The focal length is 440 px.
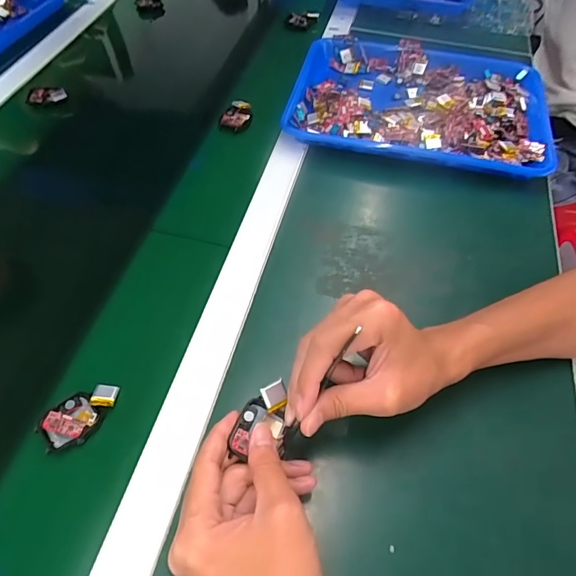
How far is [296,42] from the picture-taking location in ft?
2.56

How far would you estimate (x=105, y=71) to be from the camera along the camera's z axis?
6.384 ft

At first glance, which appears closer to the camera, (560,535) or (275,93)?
(560,535)

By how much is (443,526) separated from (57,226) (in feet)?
4.26

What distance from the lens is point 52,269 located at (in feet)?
4.29

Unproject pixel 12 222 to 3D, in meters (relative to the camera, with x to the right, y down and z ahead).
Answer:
(-0.763, -0.183, 1.209)

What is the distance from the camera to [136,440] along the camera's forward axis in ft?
1.16

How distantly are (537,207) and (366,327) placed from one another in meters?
0.34

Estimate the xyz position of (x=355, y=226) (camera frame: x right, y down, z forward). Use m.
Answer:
(0.075, -0.068, 0.485)

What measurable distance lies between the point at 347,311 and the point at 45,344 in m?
1.24

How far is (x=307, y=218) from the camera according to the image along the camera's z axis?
49.3cm

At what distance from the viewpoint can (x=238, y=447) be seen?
308mm

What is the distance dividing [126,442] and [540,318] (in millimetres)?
349

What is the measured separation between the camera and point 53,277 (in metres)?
1.31

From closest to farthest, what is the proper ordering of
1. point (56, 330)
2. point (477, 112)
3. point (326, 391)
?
point (326, 391) < point (477, 112) < point (56, 330)

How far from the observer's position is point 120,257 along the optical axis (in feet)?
4.60

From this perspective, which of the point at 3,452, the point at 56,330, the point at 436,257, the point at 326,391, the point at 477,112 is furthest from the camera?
the point at 56,330

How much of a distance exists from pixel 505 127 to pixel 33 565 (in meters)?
0.67

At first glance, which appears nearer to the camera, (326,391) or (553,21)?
(326,391)

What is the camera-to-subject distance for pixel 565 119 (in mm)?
814

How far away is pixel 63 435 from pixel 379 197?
15.93 inches

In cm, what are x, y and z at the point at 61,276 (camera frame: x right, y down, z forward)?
(-69.0, -3.6, 132.6)

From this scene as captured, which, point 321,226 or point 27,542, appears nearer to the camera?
point 27,542
